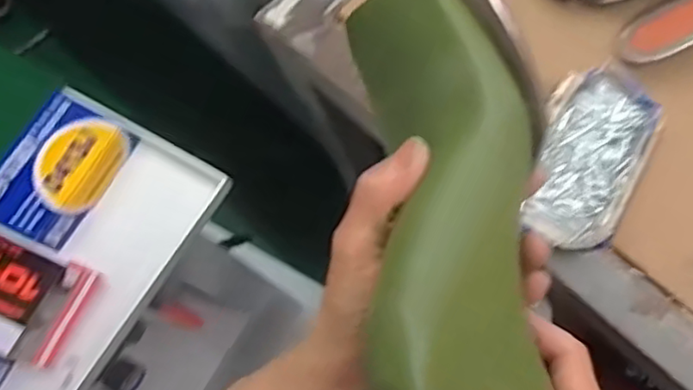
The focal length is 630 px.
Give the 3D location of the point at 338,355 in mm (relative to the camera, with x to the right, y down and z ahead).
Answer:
(-2, 74, 291)

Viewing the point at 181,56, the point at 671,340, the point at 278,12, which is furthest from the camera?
the point at 181,56

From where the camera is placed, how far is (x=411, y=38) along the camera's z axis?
0.921 ft

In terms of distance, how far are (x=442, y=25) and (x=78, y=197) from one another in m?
0.41

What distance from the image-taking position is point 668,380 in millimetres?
367

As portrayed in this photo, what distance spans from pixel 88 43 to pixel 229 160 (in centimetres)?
36.4

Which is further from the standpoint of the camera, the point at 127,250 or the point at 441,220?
the point at 127,250

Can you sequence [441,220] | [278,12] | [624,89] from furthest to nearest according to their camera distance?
[278,12], [624,89], [441,220]

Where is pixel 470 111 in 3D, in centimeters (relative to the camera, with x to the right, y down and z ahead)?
(5.5, -3.7, 27.2)

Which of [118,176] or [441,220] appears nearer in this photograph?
[441,220]

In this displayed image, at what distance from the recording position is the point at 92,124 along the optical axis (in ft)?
1.94

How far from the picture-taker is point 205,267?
34.22 inches

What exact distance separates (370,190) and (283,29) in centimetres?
26.5

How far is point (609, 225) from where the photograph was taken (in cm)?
38.3

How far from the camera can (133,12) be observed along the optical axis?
146.7cm

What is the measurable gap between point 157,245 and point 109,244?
4.9 centimetres

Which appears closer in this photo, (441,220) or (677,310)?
(441,220)

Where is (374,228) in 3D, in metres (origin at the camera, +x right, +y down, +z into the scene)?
(0.014, 0.016, 0.286)

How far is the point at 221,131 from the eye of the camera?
156.3cm

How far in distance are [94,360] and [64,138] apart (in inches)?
7.44

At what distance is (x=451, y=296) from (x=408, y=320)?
2.5 centimetres

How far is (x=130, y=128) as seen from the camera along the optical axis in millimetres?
602

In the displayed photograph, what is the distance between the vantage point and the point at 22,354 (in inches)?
21.48
